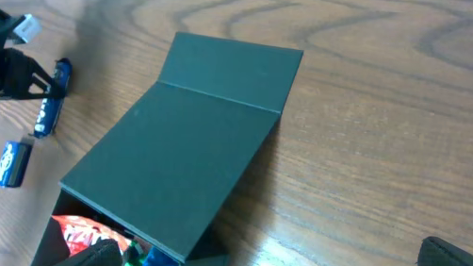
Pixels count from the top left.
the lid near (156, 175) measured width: 254 millimeters.
